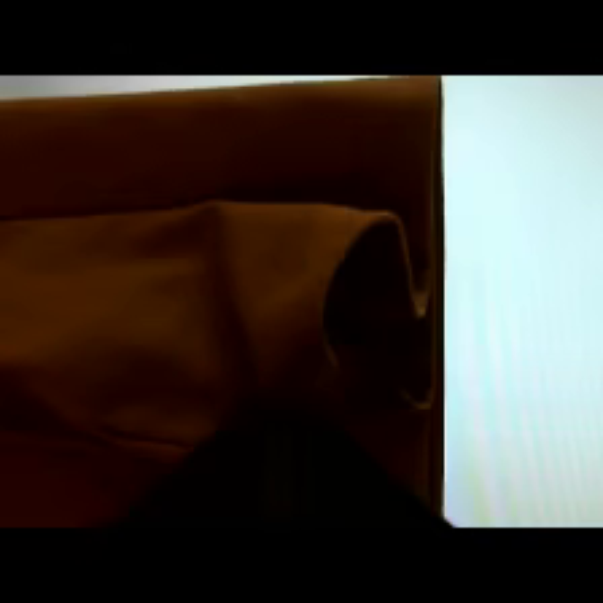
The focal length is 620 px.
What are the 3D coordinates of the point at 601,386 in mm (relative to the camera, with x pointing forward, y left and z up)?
(224, -123, -19)

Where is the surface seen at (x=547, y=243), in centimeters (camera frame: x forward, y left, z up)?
(22.3, -10.3, 3.3)

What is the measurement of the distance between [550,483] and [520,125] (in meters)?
0.132

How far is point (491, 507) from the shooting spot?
0.235 metres

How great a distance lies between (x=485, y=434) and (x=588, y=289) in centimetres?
6.4

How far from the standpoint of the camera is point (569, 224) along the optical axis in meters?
0.221

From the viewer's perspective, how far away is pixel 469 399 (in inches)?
9.23

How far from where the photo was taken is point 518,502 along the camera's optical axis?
233 mm

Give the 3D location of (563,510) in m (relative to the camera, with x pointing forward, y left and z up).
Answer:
(0.230, -0.112, -0.065)

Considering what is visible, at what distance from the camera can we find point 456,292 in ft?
0.760

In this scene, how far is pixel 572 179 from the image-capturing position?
8.67 inches

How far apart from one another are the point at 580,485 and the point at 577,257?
84 mm

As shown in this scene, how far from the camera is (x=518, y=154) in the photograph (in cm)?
22.3

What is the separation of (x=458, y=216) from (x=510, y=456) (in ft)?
0.302

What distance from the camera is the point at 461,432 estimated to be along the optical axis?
9.29 inches

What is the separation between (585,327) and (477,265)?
0.143 feet

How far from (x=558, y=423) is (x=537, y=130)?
107 mm

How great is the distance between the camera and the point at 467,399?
235mm
